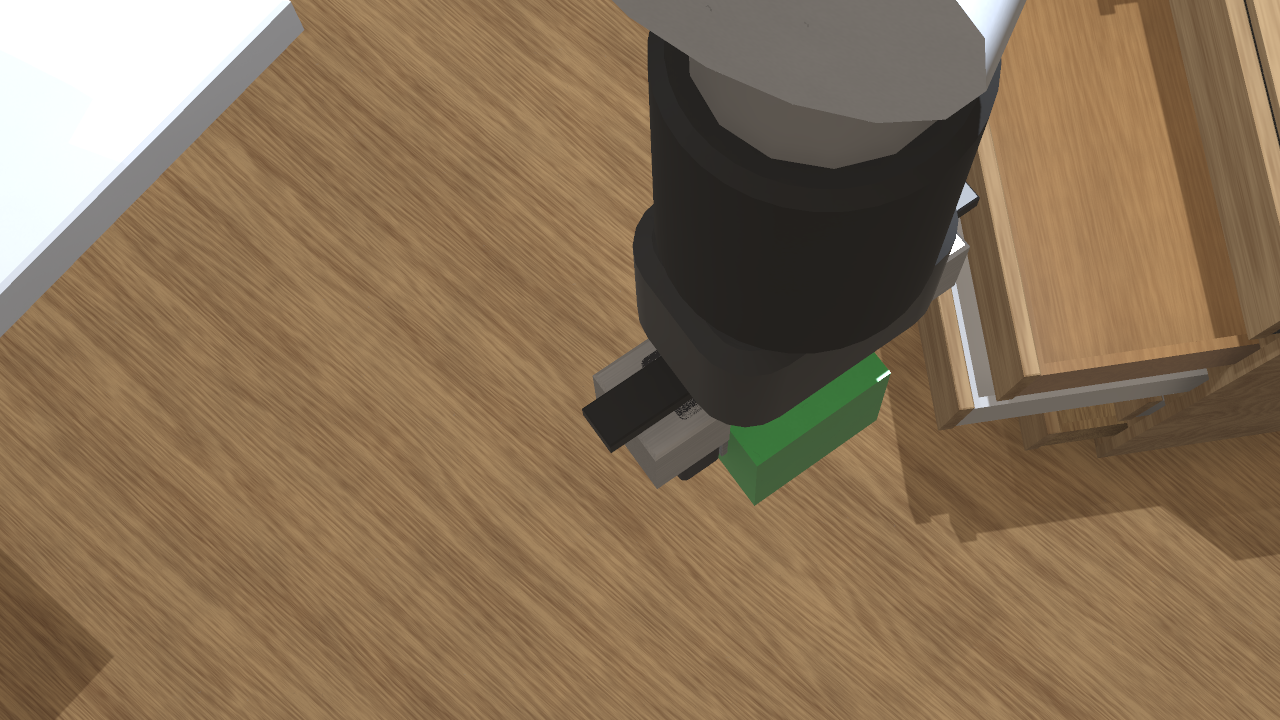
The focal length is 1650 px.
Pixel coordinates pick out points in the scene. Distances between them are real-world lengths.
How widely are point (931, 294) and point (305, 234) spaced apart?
125.7 centimetres

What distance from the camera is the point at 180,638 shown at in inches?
59.12

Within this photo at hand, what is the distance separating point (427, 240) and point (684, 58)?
1.306 meters

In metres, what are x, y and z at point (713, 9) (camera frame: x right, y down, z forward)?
(0.010, -0.050, 0.234)

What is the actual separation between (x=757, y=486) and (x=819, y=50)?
246 millimetres

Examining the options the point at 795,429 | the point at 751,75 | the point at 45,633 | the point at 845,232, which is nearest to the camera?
the point at 751,75

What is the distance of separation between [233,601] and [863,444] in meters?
0.600

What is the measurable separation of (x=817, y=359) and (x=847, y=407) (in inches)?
3.08

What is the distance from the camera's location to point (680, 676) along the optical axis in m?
1.495

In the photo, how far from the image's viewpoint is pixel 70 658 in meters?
1.498

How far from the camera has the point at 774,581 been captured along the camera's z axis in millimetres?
1514

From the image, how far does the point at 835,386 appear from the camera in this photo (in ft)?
1.470

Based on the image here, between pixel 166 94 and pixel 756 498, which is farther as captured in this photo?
pixel 166 94

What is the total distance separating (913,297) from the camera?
355 millimetres

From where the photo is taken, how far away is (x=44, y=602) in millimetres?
1508

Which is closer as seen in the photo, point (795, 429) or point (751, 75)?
point (751, 75)

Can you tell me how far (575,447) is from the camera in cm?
154.0

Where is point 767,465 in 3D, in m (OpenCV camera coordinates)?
(0.035, 0.029, 0.449)

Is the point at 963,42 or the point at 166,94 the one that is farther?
the point at 166,94

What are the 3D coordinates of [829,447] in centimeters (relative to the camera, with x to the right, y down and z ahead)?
(5.5, 2.6, 48.1)

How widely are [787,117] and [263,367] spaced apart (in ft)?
4.390

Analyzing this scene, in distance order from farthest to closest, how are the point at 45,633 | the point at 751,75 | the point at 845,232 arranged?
1. the point at 45,633
2. the point at 845,232
3. the point at 751,75

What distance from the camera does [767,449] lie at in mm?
443
